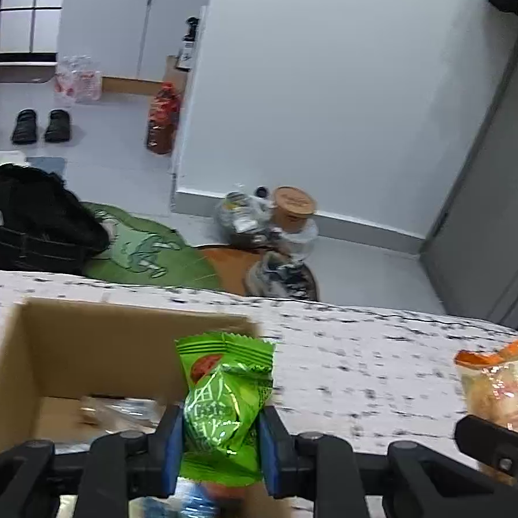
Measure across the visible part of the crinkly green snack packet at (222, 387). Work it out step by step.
Actual size ≈ 5.2 cm
Edge pixels: (219, 482), (225, 332)
Apparent size = √((225 - 219)² + (482 - 332)²) = 150 px
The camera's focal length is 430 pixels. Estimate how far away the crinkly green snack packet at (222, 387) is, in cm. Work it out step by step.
Depth = focal length × actual size / apparent size = 430 × 5.2 / 150 = 14.9 cm
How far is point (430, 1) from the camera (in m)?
0.870
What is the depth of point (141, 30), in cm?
189.5
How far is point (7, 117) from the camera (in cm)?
170.2
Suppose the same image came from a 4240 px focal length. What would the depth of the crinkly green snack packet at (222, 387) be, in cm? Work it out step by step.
Depth = focal length × actual size / apparent size = 4240 × 5.2 / 150 = 147.0 cm
